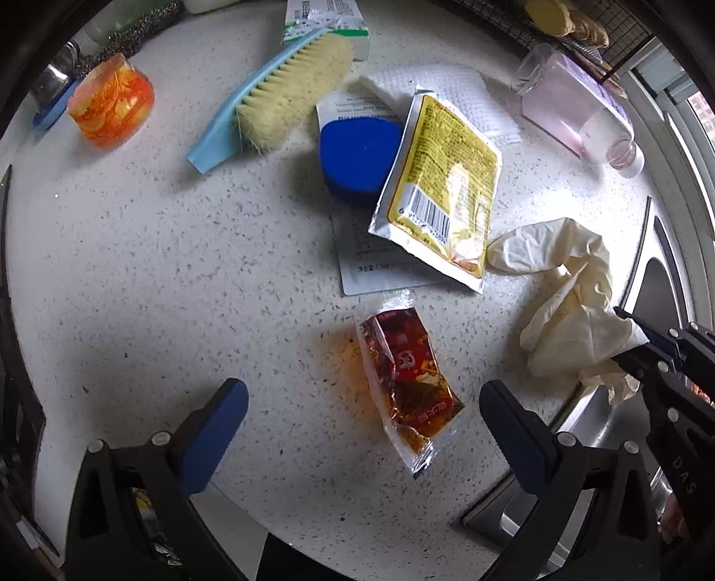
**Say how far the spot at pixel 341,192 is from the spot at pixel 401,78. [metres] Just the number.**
0.093

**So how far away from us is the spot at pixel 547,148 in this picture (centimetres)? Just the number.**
15.1

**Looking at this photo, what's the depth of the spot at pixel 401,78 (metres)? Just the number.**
0.124

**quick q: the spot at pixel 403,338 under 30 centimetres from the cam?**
Yes.

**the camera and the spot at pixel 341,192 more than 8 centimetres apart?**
Yes.

